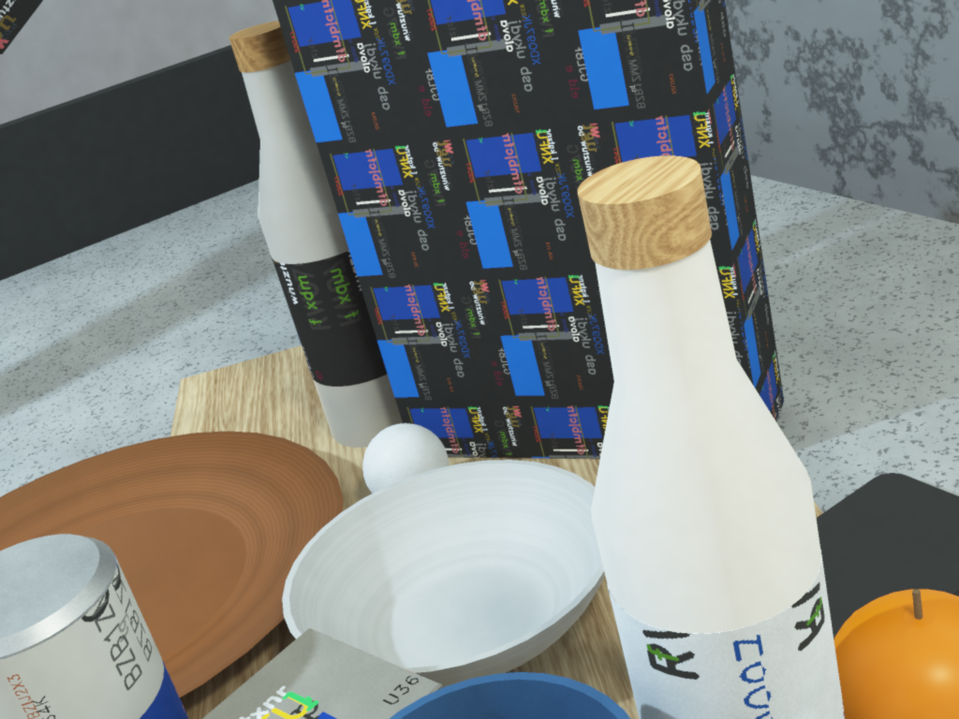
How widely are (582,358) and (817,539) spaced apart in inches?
10.79

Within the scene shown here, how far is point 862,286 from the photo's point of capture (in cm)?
72.9

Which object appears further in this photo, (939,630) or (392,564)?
(392,564)

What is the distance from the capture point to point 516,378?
62.2 cm

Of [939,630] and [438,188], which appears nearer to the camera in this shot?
[939,630]

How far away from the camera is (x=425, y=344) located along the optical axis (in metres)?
0.633

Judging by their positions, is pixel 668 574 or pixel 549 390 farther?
pixel 549 390

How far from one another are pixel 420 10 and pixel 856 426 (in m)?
0.285

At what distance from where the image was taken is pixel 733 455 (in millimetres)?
312

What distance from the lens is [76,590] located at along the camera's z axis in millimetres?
403

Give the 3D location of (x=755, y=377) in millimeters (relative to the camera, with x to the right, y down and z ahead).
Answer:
(129, 9, 580)

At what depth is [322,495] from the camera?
62.8cm

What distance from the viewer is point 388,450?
1.992ft

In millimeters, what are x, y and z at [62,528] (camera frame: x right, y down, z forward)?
(-231, 93, 686)

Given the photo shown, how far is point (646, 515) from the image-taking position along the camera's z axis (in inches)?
12.52

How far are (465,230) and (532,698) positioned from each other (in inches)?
11.16

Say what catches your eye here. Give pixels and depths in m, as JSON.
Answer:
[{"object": "bottle", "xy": [697, 476], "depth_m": 0.311}]

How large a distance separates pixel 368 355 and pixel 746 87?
19.37 inches
